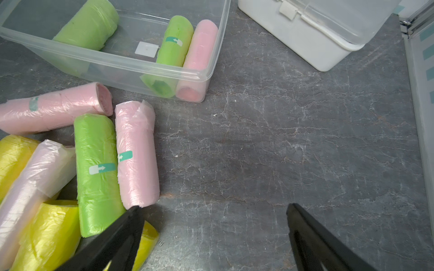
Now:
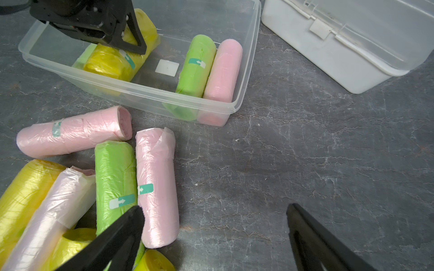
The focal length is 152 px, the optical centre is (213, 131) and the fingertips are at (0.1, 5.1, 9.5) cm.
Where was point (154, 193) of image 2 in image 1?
[134, 159]
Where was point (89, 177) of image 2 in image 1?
[69, 149]
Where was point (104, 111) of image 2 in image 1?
[82, 86]
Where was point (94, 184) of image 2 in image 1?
[74, 155]
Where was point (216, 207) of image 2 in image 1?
[195, 175]
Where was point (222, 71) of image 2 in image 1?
[199, 49]
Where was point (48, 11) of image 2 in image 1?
out of view
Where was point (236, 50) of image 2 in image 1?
[211, 29]
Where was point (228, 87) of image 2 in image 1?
[203, 62]
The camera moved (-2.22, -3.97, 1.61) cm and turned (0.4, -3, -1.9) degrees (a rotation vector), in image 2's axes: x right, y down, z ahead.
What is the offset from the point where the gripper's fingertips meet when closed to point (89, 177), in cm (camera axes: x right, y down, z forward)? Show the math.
In image 1: (69, 149)
Lens distortion: small
Corrected for the turn = (69, 149) rotated by (-0.4, 3, 1.9) degrees = (83, 145)
Shift in y = 145 - 177 = -32 px
Pixels from centre = 145 - 131 = 14 px
Depth = (focal length · move down - pixels from centre · move ahead) / shift = (152 · (-3.97) - 14 · 1.61) / (-32) = (-603.44 - 22.54) / (-32) = -625.98 / (-32) = 19.6 cm
Right of the camera ≈ -16.1 cm
Down from the camera ≈ 5.6 cm
From the fingertips = (right, down, depth) - fingertips = (-16.1, 5.6, 19.6) - (0.1, 5.1, 9.5) = (-16.2, 0.5, 10.1) cm
Would closing now pinch that exact spot? no
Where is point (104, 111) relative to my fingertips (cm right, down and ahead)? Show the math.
In image 1: (82, 86)
Lens distortion: small, but non-square pixels can throw off triangulation
Estimated depth ≈ 22.2 cm
Right of the camera ≈ -16.0 cm
Down from the camera ≈ -2.7 cm
From the fingertips = (right, down, depth) - fingertips = (-16.0, -2.7, 22.2) - (0.1, 5.1, 9.5) = (-16.1, -7.8, 12.7) cm
Would closing now pinch that exact spot? no
